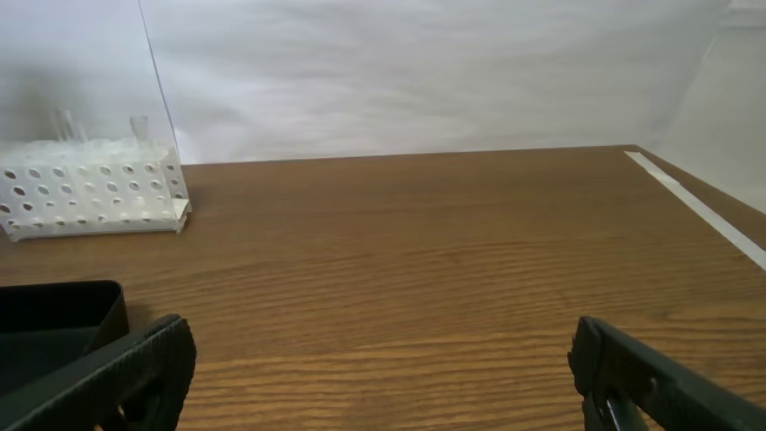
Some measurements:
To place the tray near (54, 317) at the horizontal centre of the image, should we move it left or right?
right
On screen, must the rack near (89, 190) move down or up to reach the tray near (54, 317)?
down
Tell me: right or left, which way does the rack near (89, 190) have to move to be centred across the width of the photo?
right
